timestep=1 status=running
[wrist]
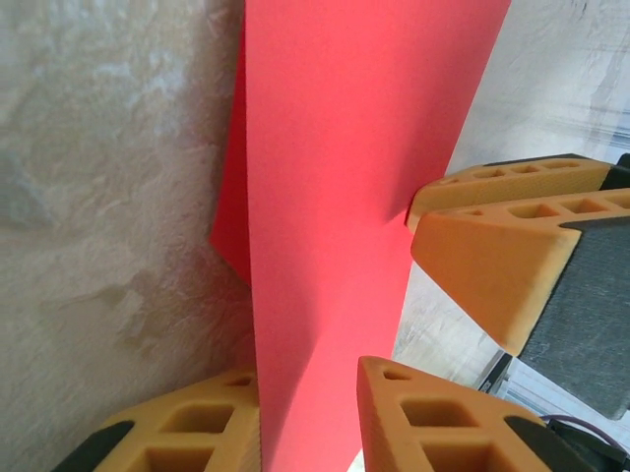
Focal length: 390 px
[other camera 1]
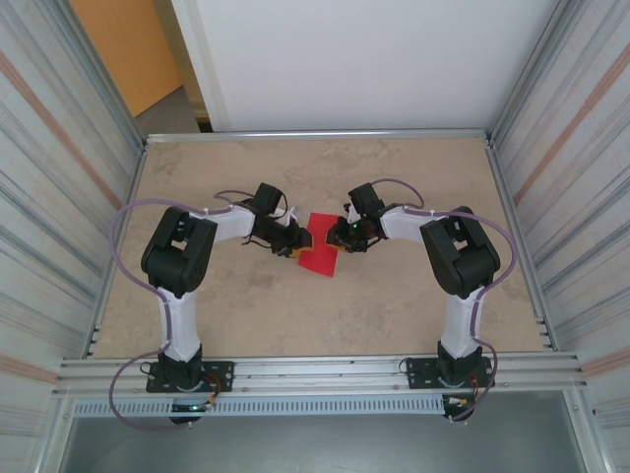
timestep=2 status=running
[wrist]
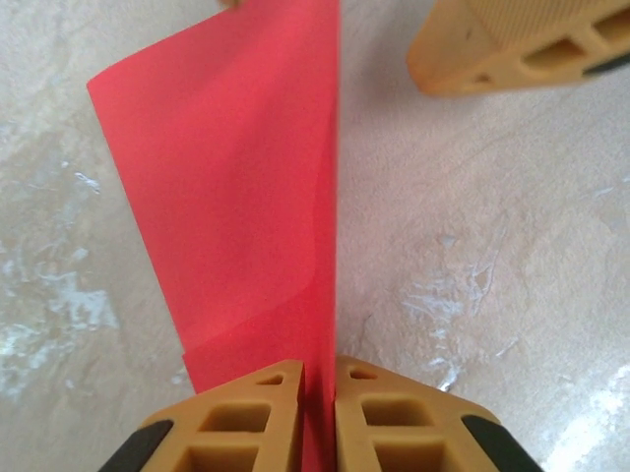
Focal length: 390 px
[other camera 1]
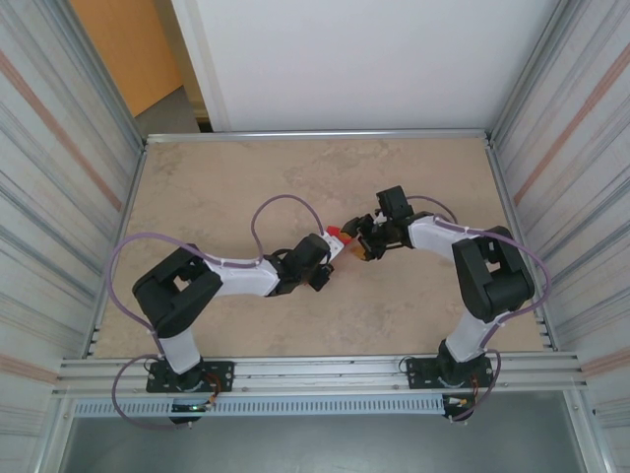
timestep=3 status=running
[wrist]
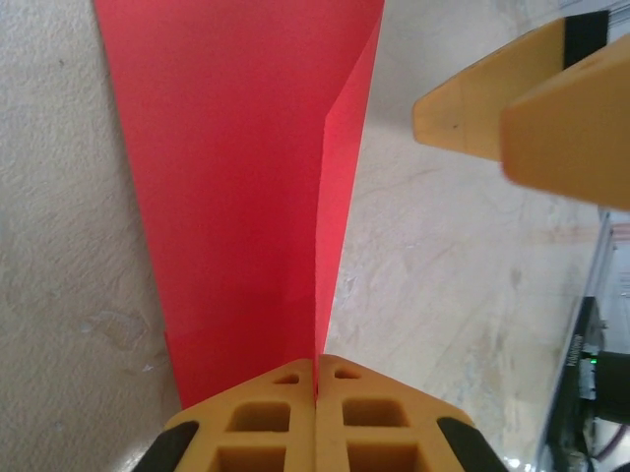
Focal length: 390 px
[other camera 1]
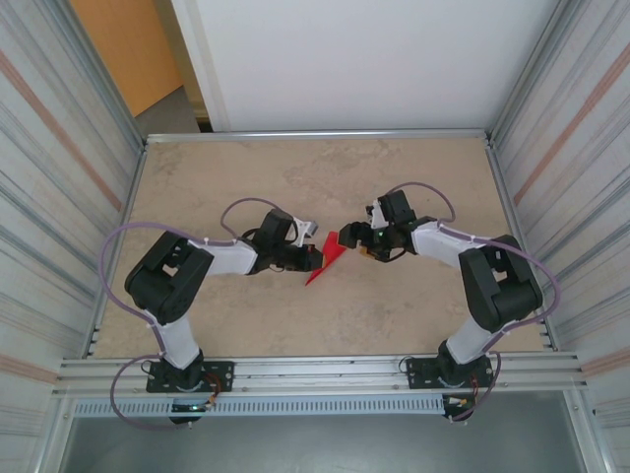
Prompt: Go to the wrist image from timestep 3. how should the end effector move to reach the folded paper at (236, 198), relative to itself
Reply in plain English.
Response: Go 2.3cm to the left, 3.1cm up and 3.9cm forward.

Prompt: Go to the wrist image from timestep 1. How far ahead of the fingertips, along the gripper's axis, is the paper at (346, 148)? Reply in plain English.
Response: It's 2.1cm.

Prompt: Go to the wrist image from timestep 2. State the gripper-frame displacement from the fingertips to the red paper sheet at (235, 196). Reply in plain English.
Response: 2.5cm to the left, 2.9cm up and 4.6cm forward, relative to the hand.

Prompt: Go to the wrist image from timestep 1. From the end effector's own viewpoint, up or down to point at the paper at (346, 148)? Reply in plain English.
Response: Nudge it up.

